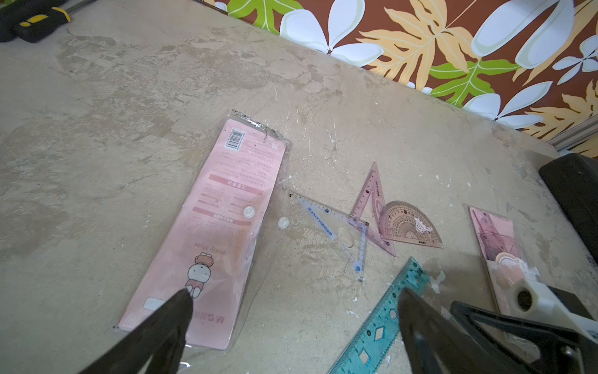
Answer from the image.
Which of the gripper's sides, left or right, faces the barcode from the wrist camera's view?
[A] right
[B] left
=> B
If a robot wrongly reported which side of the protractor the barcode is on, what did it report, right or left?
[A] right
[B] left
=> A
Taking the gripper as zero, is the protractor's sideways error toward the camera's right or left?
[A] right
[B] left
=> A
